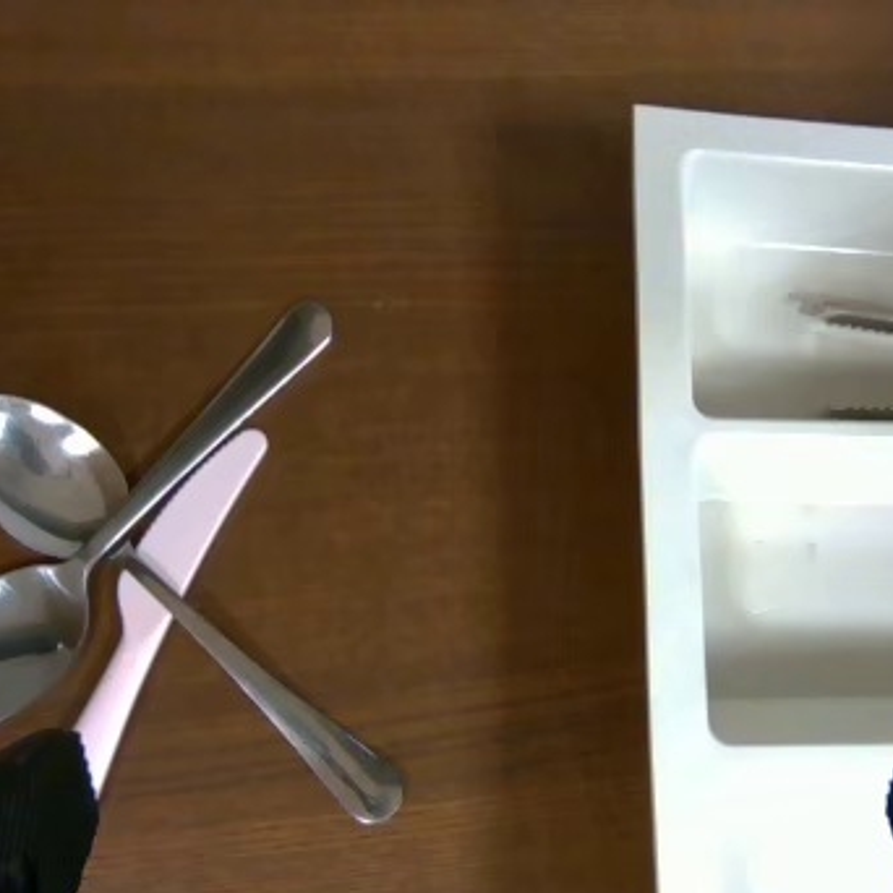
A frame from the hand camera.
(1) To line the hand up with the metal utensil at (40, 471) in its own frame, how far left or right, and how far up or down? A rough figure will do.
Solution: You'd move 15 cm left and 5 cm down.
